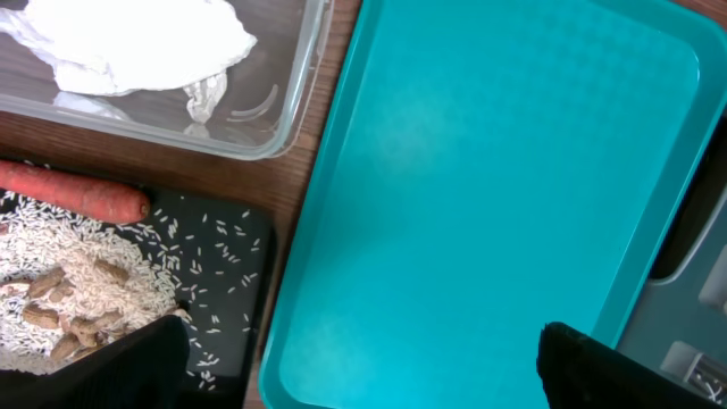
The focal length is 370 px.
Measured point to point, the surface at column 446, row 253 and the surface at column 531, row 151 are 10.8 cm apart.
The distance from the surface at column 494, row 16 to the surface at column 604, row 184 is 16.9 cm.
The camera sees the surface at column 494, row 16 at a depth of 27.5 cm.
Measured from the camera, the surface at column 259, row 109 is 26.5 cm away.
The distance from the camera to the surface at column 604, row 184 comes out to 31.3 cm.
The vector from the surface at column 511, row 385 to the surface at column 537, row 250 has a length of 13.3 cm.
